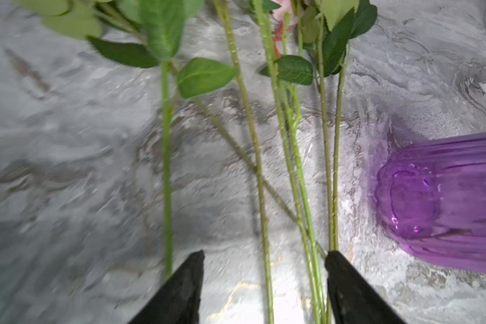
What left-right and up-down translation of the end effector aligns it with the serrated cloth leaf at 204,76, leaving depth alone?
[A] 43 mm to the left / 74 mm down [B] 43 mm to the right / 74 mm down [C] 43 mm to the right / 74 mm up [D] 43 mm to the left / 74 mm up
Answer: D
